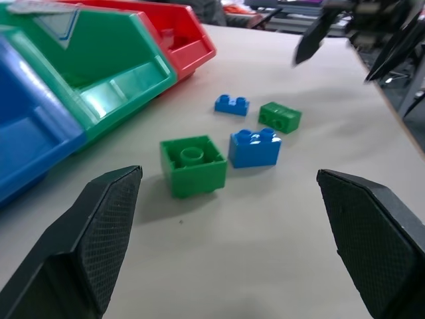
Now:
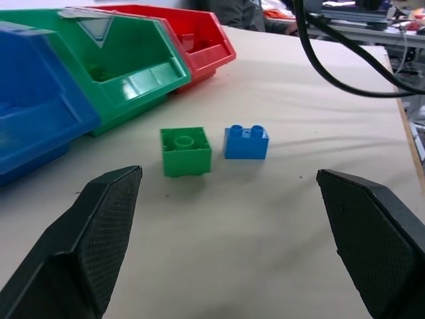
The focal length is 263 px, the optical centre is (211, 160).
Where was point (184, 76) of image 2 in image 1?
[170, 76]
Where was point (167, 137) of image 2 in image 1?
[171, 151]
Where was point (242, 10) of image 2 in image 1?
[203, 6]
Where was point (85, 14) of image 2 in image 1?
[42, 8]
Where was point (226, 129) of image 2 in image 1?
[231, 136]
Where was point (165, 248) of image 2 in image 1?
[199, 293]
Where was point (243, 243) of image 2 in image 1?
[286, 271]
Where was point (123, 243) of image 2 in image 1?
on the gripper
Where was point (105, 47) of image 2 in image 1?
[72, 47]
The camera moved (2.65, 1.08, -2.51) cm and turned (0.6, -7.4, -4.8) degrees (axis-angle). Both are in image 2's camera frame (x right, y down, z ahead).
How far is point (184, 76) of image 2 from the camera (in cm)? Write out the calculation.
Match in image 1: (170, 76)
Lens distortion: small
With the camera's turn undone = (170, 76) rotated by (-0.6, 7.4, 4.8) degrees = (211, 78)
Disparity in x = 211 − 184 = 27 px
Pixels from centre = 211 − 211 = 0 px
Depth = (focal length × move right − pixels from centre × move ahead) ÷ disparity = (263 × 2.65 − 0 × (-2.51)) ÷ 27 = (696.95 − 0) ÷ 27 = 696.95 ÷ 27 = 25.8 cm
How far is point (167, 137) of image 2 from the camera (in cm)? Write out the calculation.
Match in image 1: (171, 151)
Lens distortion: small
With the camera's turn undone = (171, 151) rotated by (-0.6, 7.4, 4.8) degrees = (206, 152)
Disparity in x = 206 − 167 = 39 px
Pixels from centre = 206 − 211 = -5 px
Depth = (focal length × move right − pixels from centre × move ahead) ÷ disparity = (263 × 2.65 − (-5) × (-2.51)) ÷ 39 = (696.95 − 12.55) ÷ 39 = 684.4 ÷ 39 = 17.5 cm
